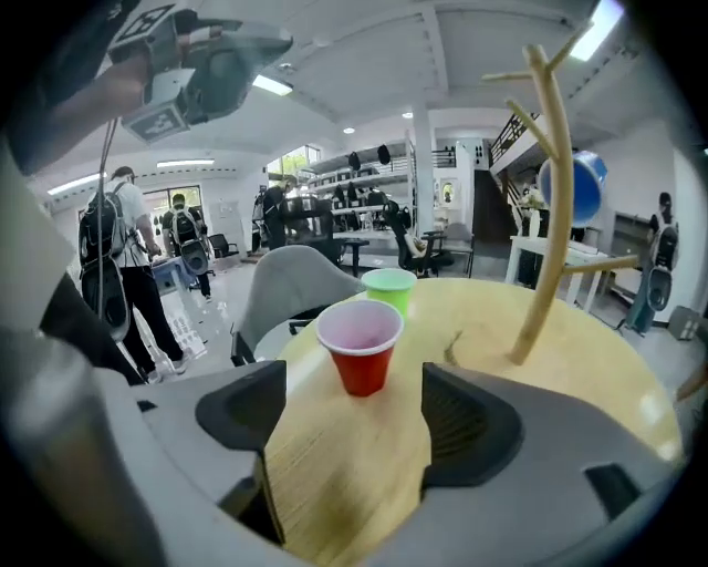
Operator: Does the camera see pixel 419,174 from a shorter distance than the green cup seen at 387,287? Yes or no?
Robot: No
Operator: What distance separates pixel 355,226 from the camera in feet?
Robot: 8.3
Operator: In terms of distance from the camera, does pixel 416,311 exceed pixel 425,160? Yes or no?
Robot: No
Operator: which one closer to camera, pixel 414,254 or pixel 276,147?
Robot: pixel 414,254
